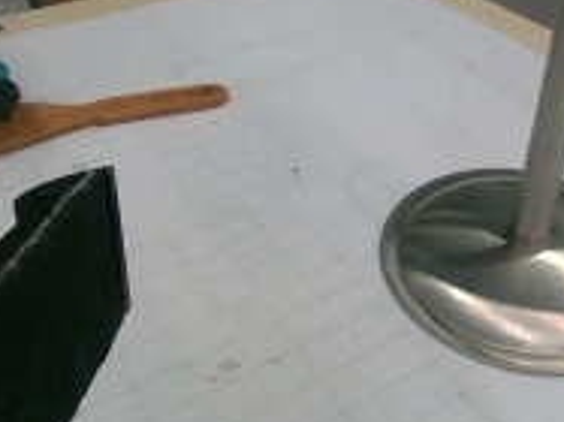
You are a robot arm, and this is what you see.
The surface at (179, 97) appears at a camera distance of 47.2cm.
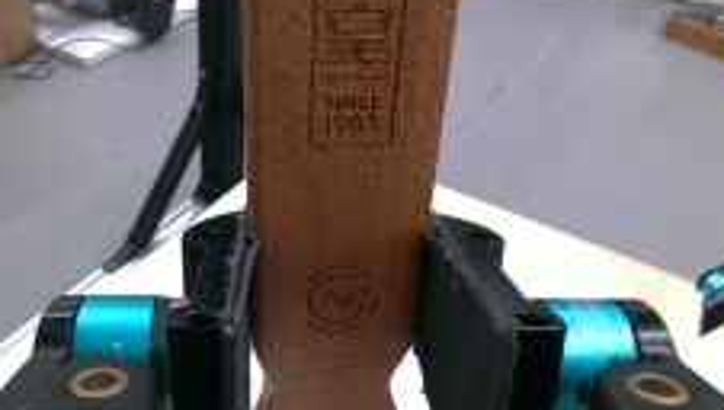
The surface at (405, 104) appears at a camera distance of 8.9cm.
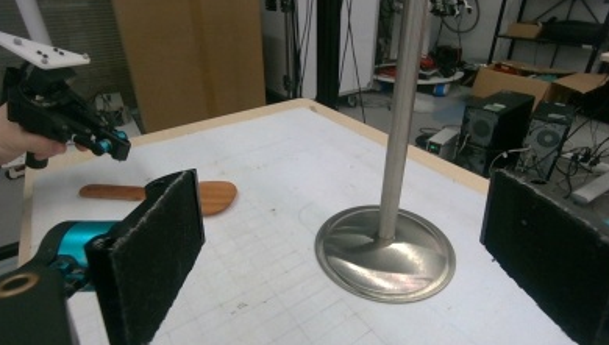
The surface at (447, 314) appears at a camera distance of 29.1cm.
